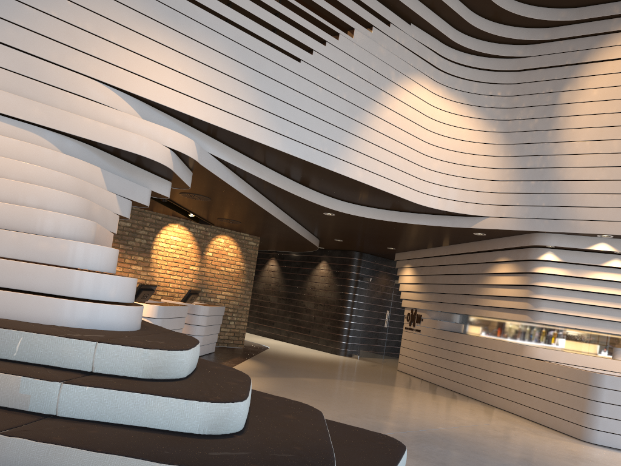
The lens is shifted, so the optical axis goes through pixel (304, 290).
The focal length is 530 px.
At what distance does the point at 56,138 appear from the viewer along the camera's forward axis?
4.40 meters

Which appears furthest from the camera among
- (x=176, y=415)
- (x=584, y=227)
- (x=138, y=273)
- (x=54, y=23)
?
(x=138, y=273)

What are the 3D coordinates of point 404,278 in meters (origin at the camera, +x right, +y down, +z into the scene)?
(2.30, -0.28, 12.32)

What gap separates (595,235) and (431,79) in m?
3.13

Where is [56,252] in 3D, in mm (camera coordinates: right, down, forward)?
(-1562, -244, 3373)

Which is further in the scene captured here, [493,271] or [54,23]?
[493,271]

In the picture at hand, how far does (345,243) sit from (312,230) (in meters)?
1.57

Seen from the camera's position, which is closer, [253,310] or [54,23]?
[54,23]

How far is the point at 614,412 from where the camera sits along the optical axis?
675 centimetres

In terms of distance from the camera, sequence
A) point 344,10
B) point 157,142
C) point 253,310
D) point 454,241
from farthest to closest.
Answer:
1. point 253,310
2. point 454,241
3. point 344,10
4. point 157,142

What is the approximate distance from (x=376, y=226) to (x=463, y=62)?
9.23 feet

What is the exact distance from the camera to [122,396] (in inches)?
100

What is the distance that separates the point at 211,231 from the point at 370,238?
333cm

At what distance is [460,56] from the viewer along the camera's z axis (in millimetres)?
7836

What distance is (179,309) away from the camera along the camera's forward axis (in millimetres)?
7877

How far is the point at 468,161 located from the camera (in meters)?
7.92

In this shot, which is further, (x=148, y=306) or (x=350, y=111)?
(x=148, y=306)

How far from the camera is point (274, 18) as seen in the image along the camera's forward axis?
5754 millimetres

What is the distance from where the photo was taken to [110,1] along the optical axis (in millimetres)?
4598

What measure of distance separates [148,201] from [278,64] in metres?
2.09

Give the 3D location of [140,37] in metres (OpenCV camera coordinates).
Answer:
(-1.47, -2.28, 4.80)

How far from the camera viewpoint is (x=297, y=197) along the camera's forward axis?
301 inches

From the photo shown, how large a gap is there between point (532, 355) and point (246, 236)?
21.0 feet
